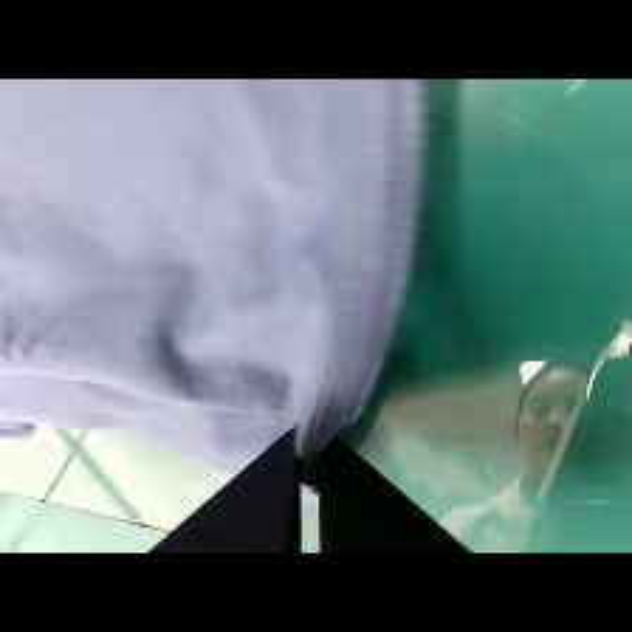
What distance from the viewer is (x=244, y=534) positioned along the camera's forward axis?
0.357 feet

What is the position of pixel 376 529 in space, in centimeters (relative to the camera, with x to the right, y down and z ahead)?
(1.7, 3.0, 11.0)

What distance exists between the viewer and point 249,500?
0.123 metres

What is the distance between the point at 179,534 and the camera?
11.0 centimetres

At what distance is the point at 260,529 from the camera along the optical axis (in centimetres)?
11.2

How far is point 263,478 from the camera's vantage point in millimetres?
133

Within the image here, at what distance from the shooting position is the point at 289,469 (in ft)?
0.455

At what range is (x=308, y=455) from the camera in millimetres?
150

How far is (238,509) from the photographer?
0.119 meters

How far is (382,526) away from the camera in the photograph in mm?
111
